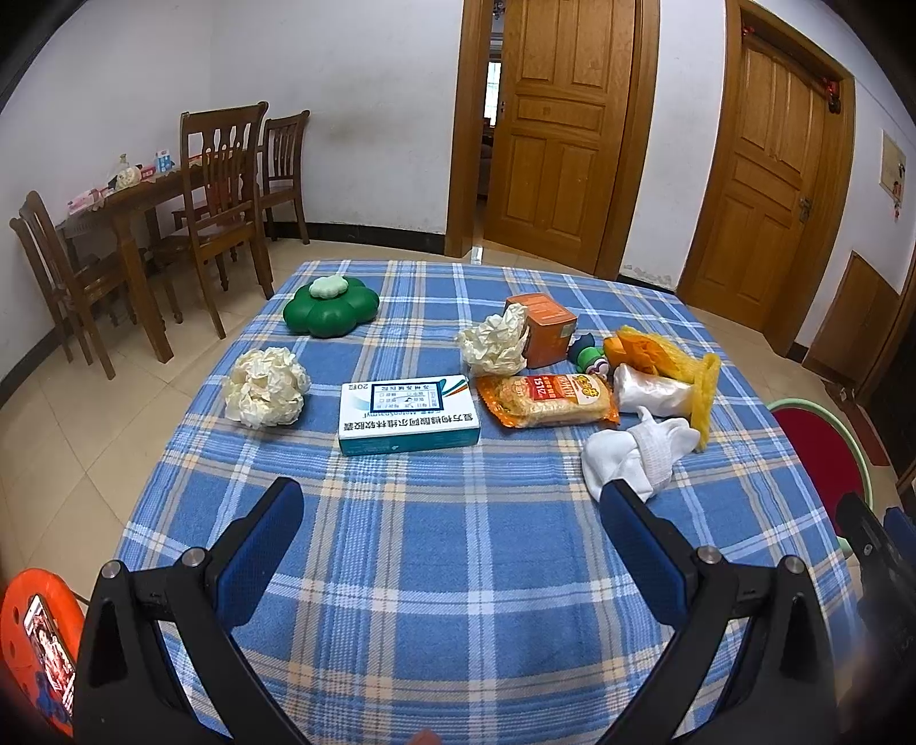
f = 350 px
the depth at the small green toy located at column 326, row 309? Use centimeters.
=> 30.6 cm.
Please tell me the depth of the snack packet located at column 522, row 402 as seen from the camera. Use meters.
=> 0.240 m.
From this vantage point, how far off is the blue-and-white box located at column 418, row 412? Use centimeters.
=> 22.5 cm.
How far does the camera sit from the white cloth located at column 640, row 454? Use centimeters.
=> 18.8 cm.
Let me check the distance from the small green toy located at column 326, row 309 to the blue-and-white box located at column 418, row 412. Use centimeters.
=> 15.2 cm.
